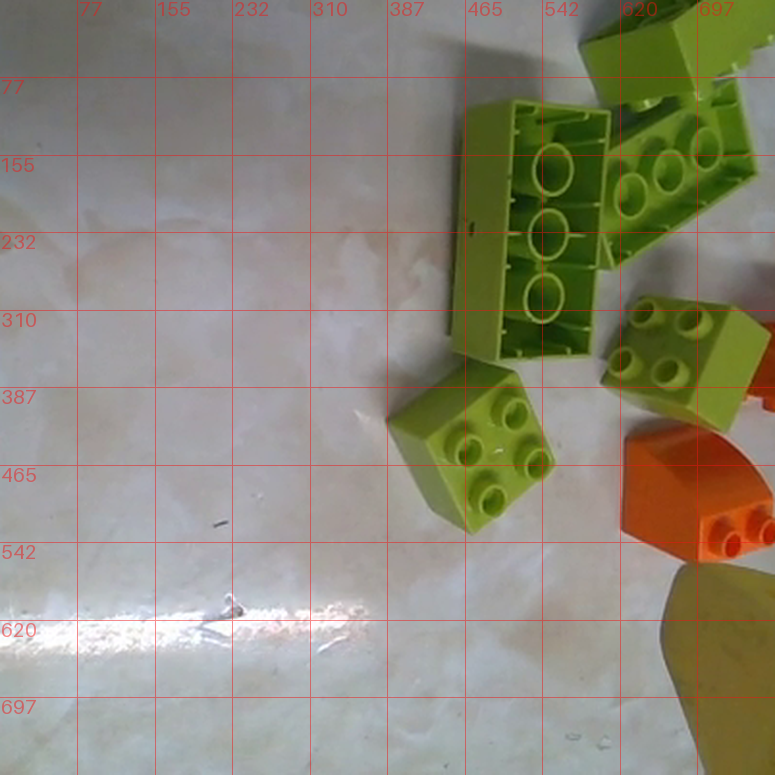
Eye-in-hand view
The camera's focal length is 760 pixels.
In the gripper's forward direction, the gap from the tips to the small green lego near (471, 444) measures 3.5 inches.
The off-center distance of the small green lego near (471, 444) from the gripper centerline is 1.8 inches right.
